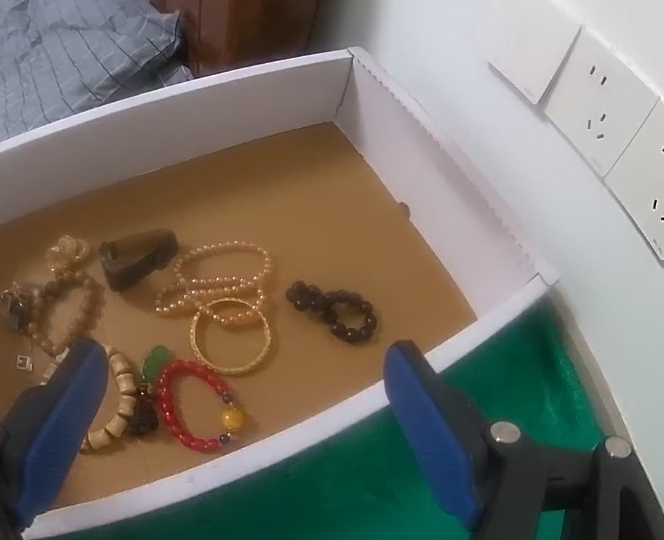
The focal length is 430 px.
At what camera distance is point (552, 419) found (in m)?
0.37

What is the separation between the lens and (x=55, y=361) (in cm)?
29.8

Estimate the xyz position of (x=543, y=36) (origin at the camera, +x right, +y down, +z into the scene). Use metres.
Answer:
(0.191, -0.186, 0.297)

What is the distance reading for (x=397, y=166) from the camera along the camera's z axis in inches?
17.17

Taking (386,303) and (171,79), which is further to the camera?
(171,79)

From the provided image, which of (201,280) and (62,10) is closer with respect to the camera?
(201,280)

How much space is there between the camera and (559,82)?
0.31 metres

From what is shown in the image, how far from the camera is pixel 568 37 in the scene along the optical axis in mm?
277

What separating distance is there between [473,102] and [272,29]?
0.29 m

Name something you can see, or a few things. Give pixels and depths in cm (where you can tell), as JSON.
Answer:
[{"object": "gold bangle", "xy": [232, 336]}, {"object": "dark watch", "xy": [140, 262], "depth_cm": 32.9}, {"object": "black bead bracelet", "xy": [333, 310]}, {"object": "white box", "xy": [125, 133], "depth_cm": 34.6}, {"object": "red bead bracelet", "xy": [196, 406]}, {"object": "pearl strand", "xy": [217, 277]}]

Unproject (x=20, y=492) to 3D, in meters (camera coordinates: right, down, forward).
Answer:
(-0.056, 0.046, 0.059)

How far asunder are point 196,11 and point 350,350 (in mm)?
593

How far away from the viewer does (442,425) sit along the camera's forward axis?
3.68 inches

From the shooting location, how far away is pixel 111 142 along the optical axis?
345 mm

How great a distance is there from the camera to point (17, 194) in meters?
0.33

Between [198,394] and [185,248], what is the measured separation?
0.14 metres

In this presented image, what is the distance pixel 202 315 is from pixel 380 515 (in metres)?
0.22

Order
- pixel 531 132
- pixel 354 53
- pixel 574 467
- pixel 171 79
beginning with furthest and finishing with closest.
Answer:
pixel 171 79
pixel 354 53
pixel 531 132
pixel 574 467
